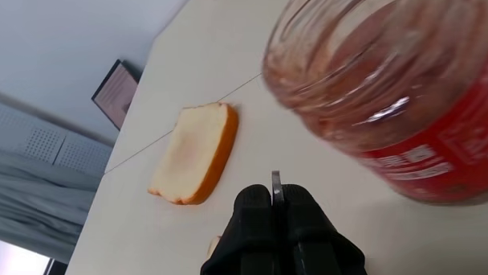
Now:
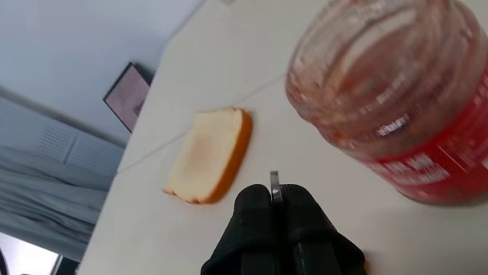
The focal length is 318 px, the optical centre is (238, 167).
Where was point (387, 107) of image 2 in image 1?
[378, 89]
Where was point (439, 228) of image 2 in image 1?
[438, 229]
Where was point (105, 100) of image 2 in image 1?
[94, 99]
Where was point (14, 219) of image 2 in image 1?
[1, 222]
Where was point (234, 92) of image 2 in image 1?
[221, 87]
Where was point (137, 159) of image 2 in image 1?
[124, 159]
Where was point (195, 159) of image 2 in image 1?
[180, 158]
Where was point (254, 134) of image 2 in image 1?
[240, 130]
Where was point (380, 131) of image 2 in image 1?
[370, 118]
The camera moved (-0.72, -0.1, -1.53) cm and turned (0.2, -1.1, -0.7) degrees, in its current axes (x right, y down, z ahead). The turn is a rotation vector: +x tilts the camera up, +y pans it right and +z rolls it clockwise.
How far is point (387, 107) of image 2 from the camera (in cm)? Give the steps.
In image 1: (378, 89)
Lens distortion: small
Corrected for the turn = (378, 89) rotated by (-0.2, 1.1, 0.7) degrees = (386, 91)
Parallax in y = 91 − 107 = -16 px
Pixels from centre = 91 − 167 = -76 px
Depth = (focal length × move down − pixels from centre × move ahead) ÷ parallax = (318 × (-0.1) − (-76) × (-1.53)) ÷ (-16) = (-31.8 − 116.28) ÷ (-16) = -148.08 ÷ (-16) = 9.3 cm
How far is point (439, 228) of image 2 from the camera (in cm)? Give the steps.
In image 1: (438, 229)
Lens distortion: small
Corrected for the turn = (438, 229) rotated by (-0.2, 1.1, 0.7) degrees = (446, 233)
Parallax in x = 446 − 439 = 7 px, too small to triangulate
Depth by eye ≈ 13.6 cm
